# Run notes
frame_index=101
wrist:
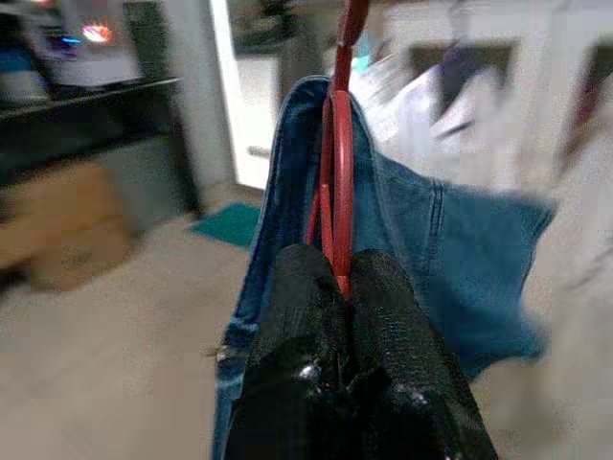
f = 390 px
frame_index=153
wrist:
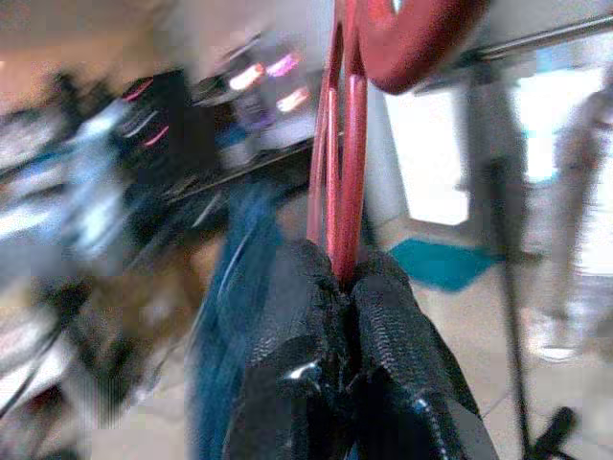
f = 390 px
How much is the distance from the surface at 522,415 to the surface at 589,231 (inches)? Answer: approximately 20.2 in
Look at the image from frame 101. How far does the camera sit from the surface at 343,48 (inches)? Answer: approximately 4.4 in
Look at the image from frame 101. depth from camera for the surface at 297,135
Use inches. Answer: approximately 6.3 in
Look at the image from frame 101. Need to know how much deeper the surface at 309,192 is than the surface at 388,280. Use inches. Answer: approximately 3.5 in
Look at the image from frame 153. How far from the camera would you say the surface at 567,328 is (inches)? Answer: approximately 21.2 in
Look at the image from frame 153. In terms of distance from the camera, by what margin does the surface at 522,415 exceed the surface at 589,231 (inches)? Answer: approximately 13.1 in
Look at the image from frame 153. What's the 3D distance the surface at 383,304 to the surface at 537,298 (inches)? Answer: approximately 26.3 in
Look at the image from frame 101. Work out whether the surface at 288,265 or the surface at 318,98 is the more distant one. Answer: the surface at 318,98
